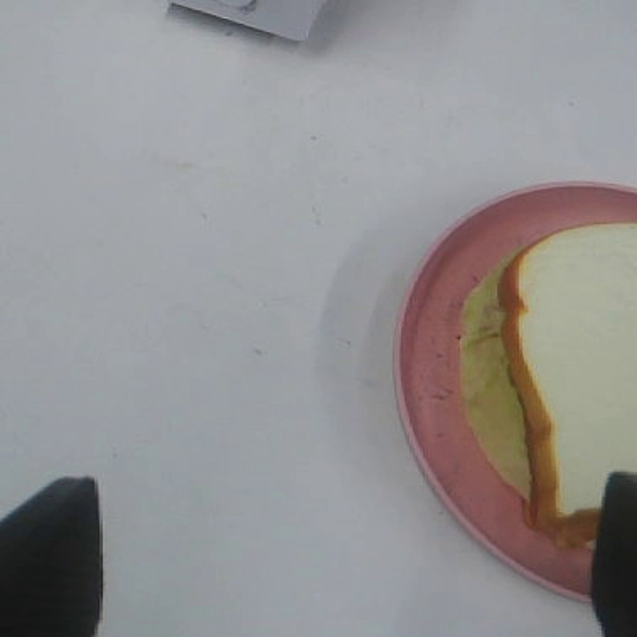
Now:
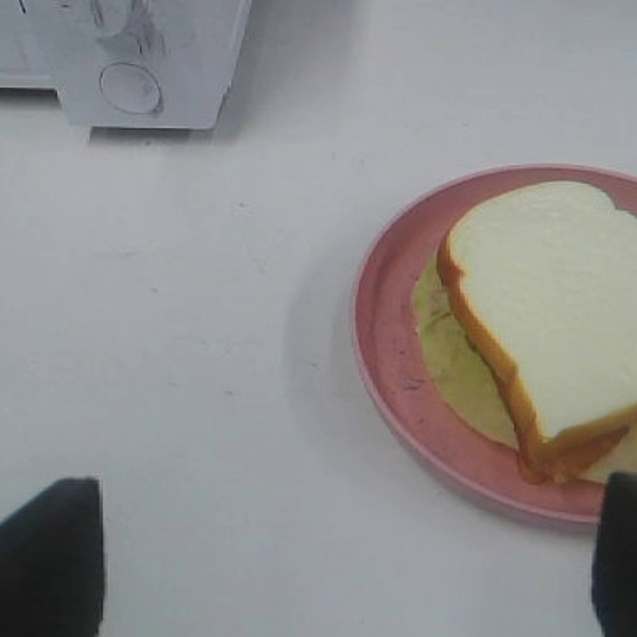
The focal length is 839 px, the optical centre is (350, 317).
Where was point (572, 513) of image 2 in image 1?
[557, 583]
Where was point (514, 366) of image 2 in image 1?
[549, 426]
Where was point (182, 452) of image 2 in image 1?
[199, 405]
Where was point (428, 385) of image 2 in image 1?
[457, 400]
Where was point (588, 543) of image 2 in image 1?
[567, 603]
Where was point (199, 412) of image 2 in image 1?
[224, 366]
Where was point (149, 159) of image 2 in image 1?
[227, 53]
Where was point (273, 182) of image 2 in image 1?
[352, 119]
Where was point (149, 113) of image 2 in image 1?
[238, 8]
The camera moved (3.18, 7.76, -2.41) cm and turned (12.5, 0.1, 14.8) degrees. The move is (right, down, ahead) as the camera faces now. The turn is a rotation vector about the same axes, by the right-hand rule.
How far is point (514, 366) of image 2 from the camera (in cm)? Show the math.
In image 1: (549, 426)
Lens distortion: small
Corrected for the turn = (549, 426) rotated by (-12.5, -0.1, -14.8) degrees = (603, 560)
Disparity in y = 560 - 366 = 194 px
Pixels from centre = 560 - 317 = 243 px
Depth = (focal length * move down - pixels from centre * move ahead) / disparity = (839 * 7.76 - 243 * (-2.41)) / 194 = (6510.64 - (-585.63)) / 194 = 7096.27 / 194 = 36.6 cm
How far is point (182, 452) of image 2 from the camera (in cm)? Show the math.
In image 1: (199, 405)
Lens distortion: small
Corrected for the turn = (199, 405) rotated by (-12.5, -0.1, -14.8) degrees = (243, 634)
Disparity in y = 634 - 452 = 182 px
Pixels from centre = 634 - 317 = 317 px
Depth = (focal length * move down - pixels from centre * move ahead) / disparity = (839 * 7.76 - 317 * (-2.41)) / 182 = (6510.64 - (-763.97)) / 182 = 7274.61 / 182 = 40.0 cm
